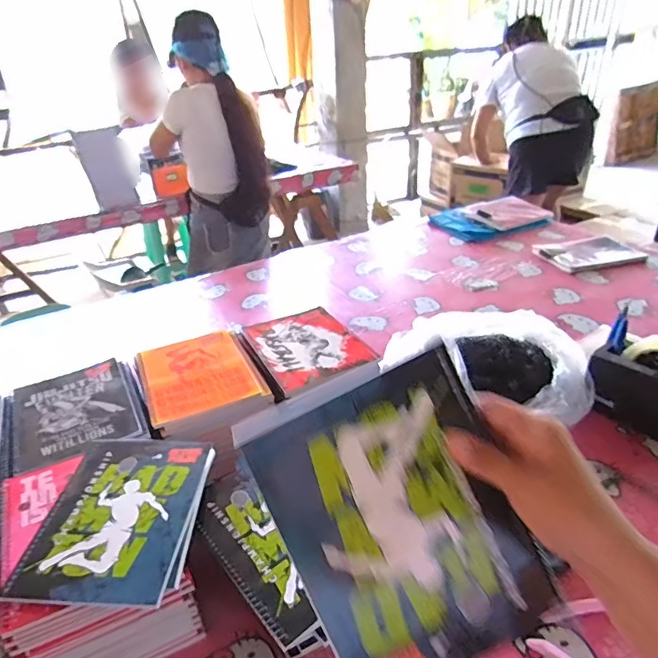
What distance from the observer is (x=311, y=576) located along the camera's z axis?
0.915 feet

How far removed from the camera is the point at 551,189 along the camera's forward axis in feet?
8.102

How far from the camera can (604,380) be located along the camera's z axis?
724mm

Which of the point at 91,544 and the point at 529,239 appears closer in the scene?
the point at 91,544

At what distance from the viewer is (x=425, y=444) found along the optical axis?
0.997 ft

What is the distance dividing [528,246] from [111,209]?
60.19 inches

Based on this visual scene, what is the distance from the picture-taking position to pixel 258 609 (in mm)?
399

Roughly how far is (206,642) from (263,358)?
380mm

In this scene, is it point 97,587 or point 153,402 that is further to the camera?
point 153,402

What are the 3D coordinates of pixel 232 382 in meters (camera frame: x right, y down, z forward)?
(-0.136, 0.077, 0.666)

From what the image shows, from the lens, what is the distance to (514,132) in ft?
7.965

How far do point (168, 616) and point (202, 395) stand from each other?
280 mm

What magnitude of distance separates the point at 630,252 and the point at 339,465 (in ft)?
4.036

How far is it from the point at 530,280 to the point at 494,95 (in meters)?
1.672

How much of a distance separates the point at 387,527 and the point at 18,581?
0.351 metres

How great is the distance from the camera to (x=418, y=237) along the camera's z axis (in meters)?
1.450

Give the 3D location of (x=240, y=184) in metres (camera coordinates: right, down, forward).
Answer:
(-0.337, -0.529, 1.862)

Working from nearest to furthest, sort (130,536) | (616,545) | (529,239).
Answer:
(616,545) < (130,536) < (529,239)

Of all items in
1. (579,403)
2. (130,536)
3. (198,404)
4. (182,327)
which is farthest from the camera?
(182,327)

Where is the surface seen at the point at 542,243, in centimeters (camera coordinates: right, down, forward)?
(56.4, -21.8, 133.8)

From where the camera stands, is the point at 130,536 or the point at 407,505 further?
the point at 130,536

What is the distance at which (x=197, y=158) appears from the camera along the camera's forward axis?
1801 millimetres

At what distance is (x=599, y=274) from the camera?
1.176 meters
